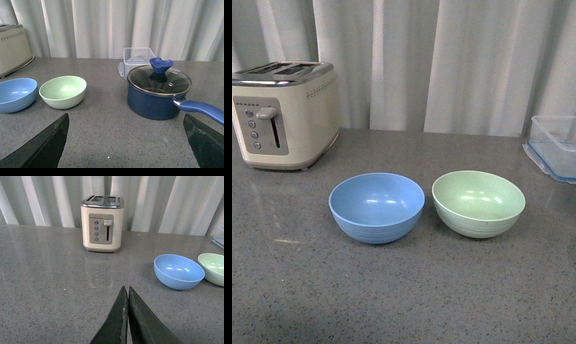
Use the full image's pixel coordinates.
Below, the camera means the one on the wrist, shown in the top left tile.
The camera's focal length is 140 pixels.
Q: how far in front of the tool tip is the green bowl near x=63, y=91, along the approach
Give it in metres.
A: 0.315 metres along the approach axis.
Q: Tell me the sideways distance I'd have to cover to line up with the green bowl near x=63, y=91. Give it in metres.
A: Roughly 0.170 metres left for the green bowl near x=63, y=91.
